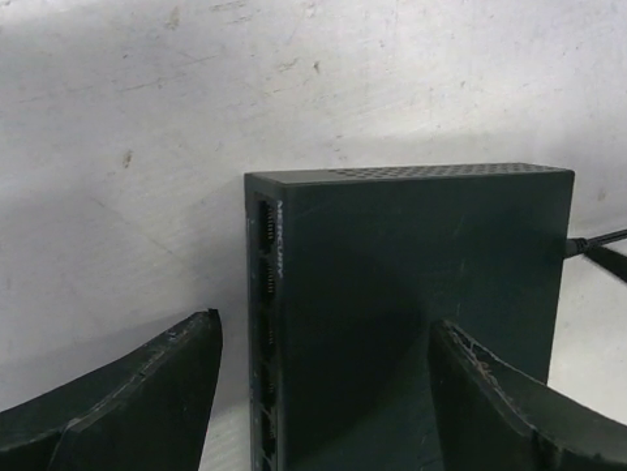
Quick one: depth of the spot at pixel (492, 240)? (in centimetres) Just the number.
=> 16.1
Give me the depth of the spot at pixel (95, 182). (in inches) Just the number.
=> 5.2
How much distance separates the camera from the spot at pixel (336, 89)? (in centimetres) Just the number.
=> 15.6
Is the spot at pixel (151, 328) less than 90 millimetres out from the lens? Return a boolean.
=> False
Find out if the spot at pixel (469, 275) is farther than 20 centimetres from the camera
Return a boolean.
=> False
